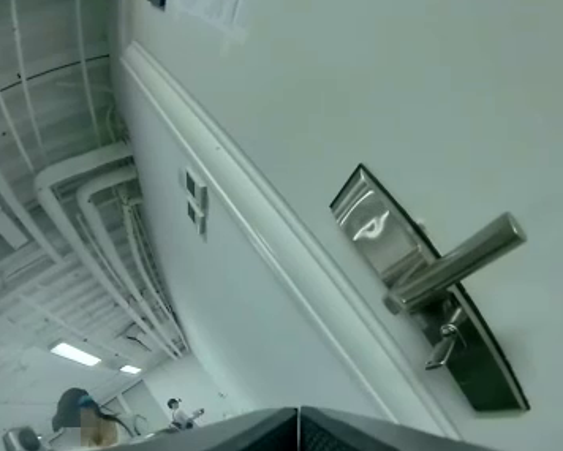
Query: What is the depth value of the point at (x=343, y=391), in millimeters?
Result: The point at (x=343, y=391) sits about 405 mm away.
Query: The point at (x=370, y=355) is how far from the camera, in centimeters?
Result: 29.8 cm or so.
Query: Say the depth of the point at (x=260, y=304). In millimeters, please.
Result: Roughly 577 mm from the viewpoint.
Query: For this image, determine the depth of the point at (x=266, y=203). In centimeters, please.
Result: Roughly 39.0 cm.
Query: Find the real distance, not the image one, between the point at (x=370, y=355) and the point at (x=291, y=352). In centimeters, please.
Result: Best guess: 29.0 cm.
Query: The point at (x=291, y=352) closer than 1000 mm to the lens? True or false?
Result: True
